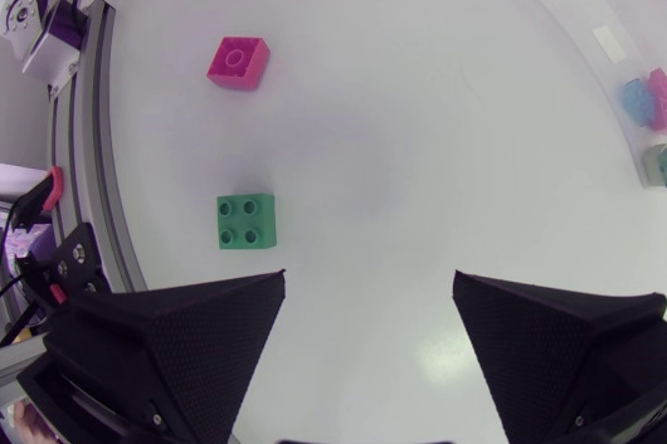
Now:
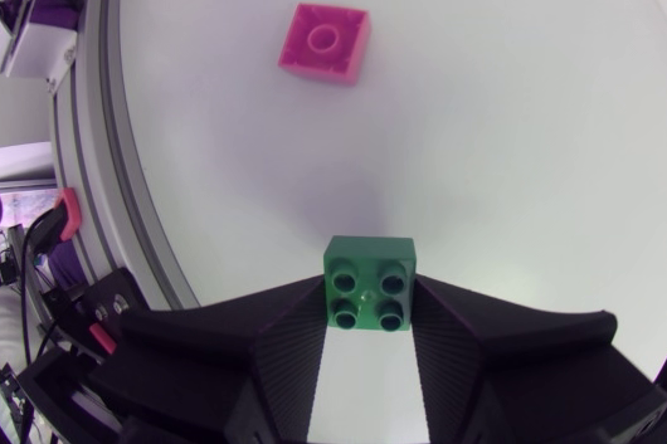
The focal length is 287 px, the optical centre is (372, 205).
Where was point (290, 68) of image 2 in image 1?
[213, 77]
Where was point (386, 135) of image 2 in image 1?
[275, 120]
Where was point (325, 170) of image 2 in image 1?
[233, 148]
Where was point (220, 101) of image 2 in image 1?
[172, 107]
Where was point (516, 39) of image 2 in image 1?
[375, 44]
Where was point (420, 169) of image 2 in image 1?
[297, 142]
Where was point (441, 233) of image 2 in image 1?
[315, 190]
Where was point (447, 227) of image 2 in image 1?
[319, 184]
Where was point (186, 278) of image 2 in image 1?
[133, 247]
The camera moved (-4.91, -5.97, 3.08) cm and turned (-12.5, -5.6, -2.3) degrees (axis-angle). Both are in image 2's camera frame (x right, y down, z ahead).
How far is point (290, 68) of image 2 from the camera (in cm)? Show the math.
Same point in image 1: (213, 77)
Lens distortion: too large to triangulate
Depth by eye ≈ 10.5 cm
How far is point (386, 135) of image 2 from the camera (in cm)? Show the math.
Same point in image 1: (275, 120)
Lens distortion: too large to triangulate
Depth by eye ≈ 12.7 cm
